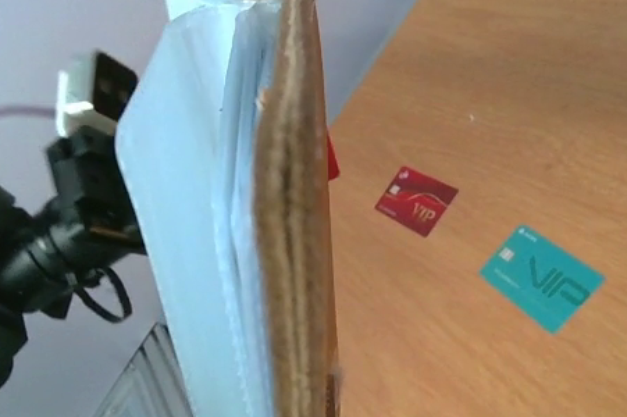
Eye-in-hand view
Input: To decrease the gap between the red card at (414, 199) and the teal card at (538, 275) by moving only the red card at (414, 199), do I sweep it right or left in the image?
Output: right
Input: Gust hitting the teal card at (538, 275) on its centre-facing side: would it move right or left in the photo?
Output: right
